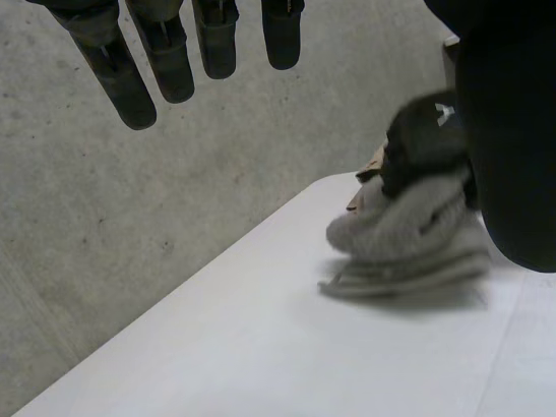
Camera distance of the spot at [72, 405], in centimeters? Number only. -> 49.7
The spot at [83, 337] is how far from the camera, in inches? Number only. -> 24.0
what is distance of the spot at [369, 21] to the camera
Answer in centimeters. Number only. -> 120.9
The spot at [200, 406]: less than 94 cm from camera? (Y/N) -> Y.
